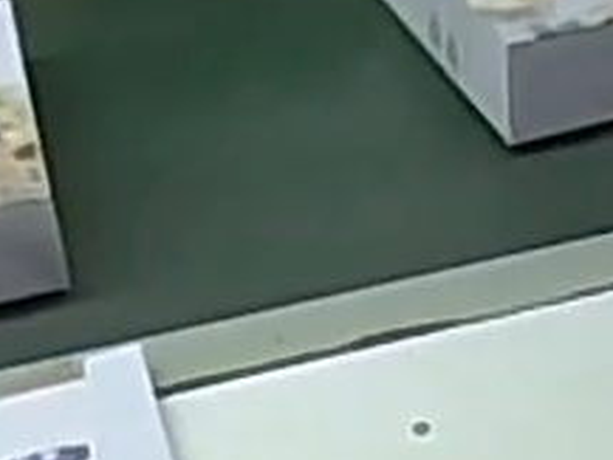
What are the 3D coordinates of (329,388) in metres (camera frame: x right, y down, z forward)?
(0.009, 0.060, 0.693)

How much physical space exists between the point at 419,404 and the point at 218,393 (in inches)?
3.10

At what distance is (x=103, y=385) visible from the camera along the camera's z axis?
0.706 metres

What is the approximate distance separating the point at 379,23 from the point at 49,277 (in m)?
0.226

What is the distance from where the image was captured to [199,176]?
2.732 ft

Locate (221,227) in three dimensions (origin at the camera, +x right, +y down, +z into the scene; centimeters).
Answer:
(-3.7, -0.1, 81.8)

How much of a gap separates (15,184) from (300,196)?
0.136m

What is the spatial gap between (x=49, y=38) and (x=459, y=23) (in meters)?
0.191

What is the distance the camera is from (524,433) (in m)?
0.655

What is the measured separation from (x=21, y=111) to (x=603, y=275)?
26.7cm

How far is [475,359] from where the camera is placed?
0.690 m

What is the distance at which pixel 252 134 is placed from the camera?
850 millimetres

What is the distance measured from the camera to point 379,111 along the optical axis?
86.2cm

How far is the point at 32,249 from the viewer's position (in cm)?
76.8

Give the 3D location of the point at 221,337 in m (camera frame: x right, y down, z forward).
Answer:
(-0.033, 0.042, 0.728)

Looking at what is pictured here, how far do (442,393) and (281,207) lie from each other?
177 millimetres

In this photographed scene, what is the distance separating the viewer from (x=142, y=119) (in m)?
0.844

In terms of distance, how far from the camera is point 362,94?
0.868 meters
